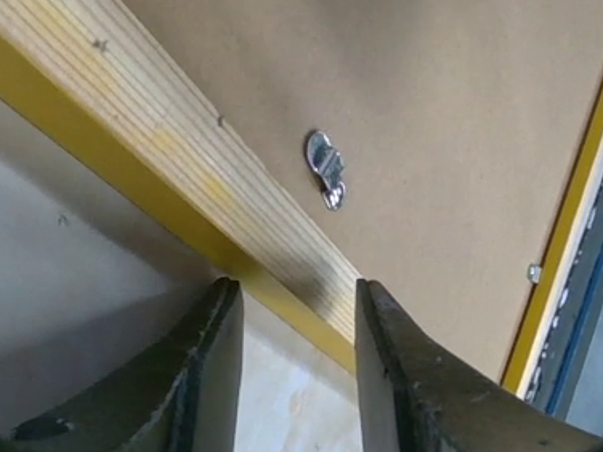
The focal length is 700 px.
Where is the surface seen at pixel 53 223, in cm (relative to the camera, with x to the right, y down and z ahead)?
(-4.0, 0.0, 11.1)

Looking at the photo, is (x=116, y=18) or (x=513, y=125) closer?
(x=116, y=18)

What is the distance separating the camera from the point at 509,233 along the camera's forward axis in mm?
296

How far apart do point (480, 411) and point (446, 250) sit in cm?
16.0

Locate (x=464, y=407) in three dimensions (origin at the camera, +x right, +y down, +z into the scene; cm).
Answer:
(1.9, 2.2, 8.3)

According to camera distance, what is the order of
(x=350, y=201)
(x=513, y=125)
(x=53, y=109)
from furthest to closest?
1. (x=513, y=125)
2. (x=350, y=201)
3. (x=53, y=109)

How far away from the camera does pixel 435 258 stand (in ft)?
0.760

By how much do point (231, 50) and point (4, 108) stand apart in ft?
0.138

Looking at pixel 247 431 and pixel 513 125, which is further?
pixel 513 125

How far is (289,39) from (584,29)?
23.3 cm

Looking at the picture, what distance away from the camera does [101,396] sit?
8.6cm

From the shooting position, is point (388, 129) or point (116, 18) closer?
point (116, 18)

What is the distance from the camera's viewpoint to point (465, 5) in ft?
0.670

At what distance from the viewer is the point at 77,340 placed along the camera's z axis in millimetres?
121

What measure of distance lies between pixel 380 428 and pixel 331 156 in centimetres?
7.3

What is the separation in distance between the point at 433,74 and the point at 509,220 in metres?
0.115

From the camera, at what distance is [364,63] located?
164 millimetres

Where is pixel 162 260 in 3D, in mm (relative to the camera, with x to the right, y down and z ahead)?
(-27, 7, 134)

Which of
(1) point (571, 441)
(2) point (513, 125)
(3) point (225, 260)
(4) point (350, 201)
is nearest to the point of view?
(1) point (571, 441)

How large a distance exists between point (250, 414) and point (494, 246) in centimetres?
14.8

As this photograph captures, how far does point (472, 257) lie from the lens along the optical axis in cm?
26.3

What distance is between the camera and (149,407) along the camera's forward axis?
0.271 ft

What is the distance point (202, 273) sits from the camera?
0.475ft
